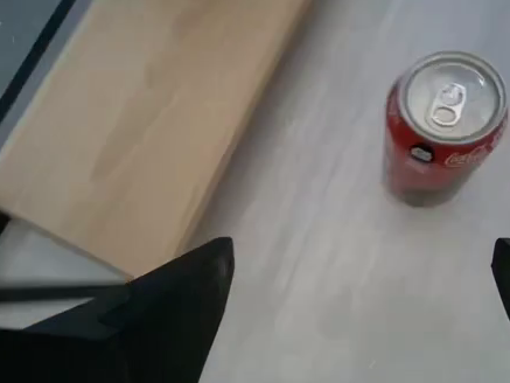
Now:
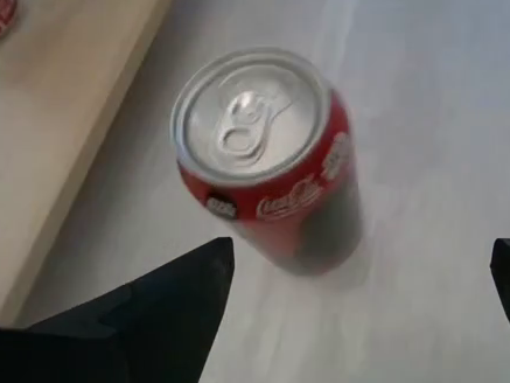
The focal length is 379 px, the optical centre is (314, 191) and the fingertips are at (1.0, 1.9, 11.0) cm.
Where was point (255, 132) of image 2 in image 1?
[456, 113]
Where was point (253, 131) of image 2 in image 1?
[456, 112]
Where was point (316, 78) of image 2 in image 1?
[500, 90]
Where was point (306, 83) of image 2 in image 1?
[493, 91]
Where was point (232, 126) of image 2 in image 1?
[442, 104]
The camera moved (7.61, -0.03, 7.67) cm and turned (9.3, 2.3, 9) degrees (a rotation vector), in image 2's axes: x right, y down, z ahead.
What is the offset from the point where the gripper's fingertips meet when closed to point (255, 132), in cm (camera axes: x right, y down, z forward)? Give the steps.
Same point in image 1: (456, 113)
Lens distortion: small
Without the rotation = (456, 113) rotated by (-9.3, -2.3, -9) degrees = (427, 157)
Disparity in x = 427 - 255 = 172 px
Pixels from centre = 427 - 314 = 113 px
Depth = (focal length * move right - pixels from centre * move ahead) / disparity = (379 * 7.61 - 113 * 7.67) / 172 = (2884.19 - 866.71) / 172 = 2017.48 / 172 = 11.7 cm
Right of the camera = (x - centre x) * depth / focal length = (255 - 314) * 11.7 / 379 = -1.8 cm
Down from the camera = (y - centre y) * depth / focal length = (132 - 191) * 11.7 / 379 = -1.8 cm
From the fingertips = (right, down, depth) - fingertips = (-1.8, -1.8, 11.7) - (1.0, 1.9, 11.0) = (-2.8, -3.7, 0.7) cm
Is that point where the fingertips would close? no
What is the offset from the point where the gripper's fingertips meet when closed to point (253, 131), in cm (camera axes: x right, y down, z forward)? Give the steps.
Same point in image 1: (456, 112)
Lens distortion: small
Without the rotation = (456, 112) rotated by (-9.3, -2.3, -9) degrees = (427, 156)
Disparity in x = 427 - 253 = 174 px
Pixels from centre = 427 - 314 = 113 px
Depth = (focal length * move right - pixels from centre * move ahead) / disparity = (379 * 7.61 - 113 * 7.67) / 174 = (2884.19 - 866.71) / 174 = 2017.48 / 174 = 11.6 cm
Right of the camera = (x - centre x) * depth / focal length = (253 - 314) * 11.6 / 379 = -1.9 cm
Down from the camera = (y - centre y) * depth / focal length = (131 - 191) * 11.6 / 379 = -1.8 cm
From the fingertips = (right, down, depth) - fingertips = (-1.9, -1.8, 11.6) - (1.0, 1.9, 11.0) = (-2.9, -3.7, 0.6) cm
Is that point where the fingertips would close? no
